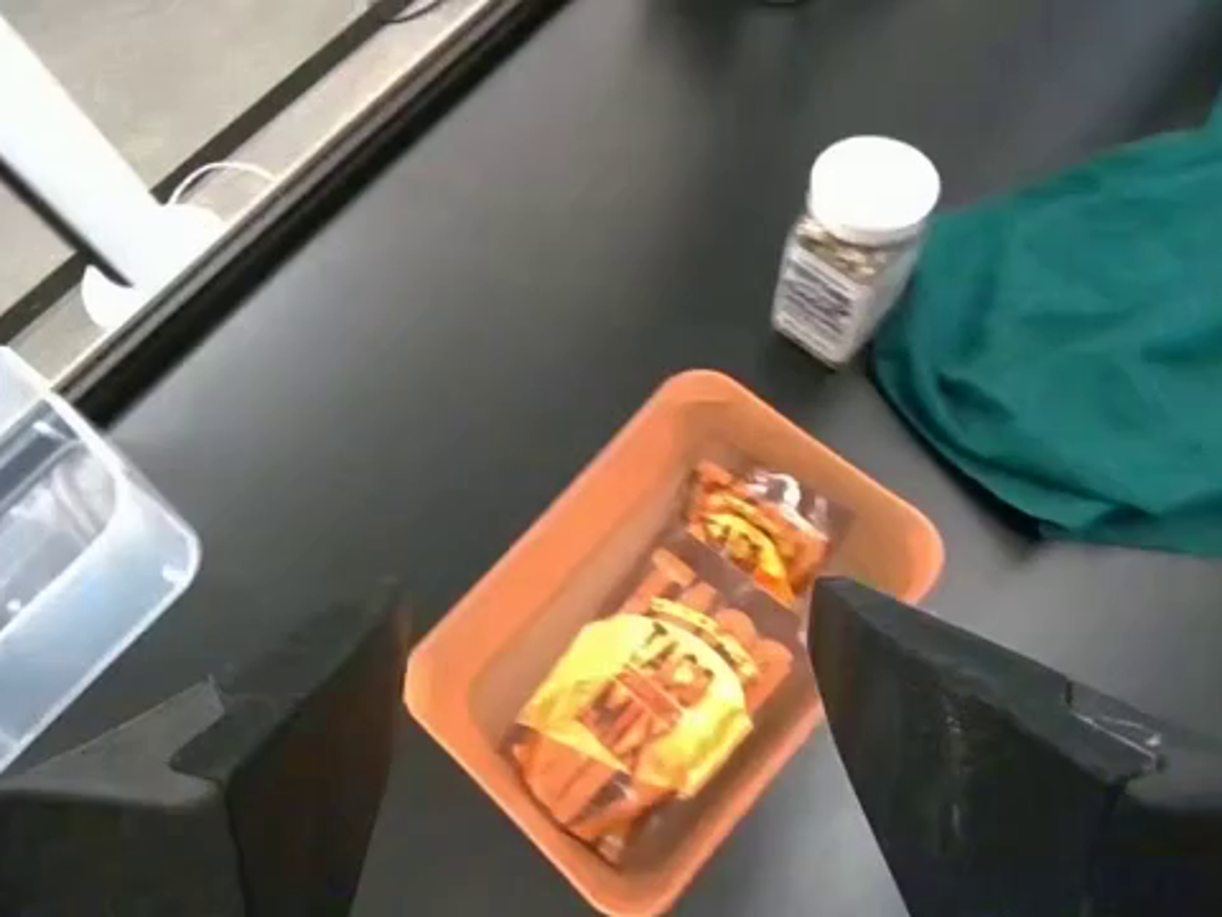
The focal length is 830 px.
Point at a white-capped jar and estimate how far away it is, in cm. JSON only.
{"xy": [877, 187], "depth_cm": 32.4}
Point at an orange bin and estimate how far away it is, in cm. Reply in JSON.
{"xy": [482, 663], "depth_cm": 35.9}
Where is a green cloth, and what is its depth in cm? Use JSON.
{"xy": [1108, 345], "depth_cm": 35.8}
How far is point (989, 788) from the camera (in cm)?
7.1
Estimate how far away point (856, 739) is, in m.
0.093
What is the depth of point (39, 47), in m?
1.957
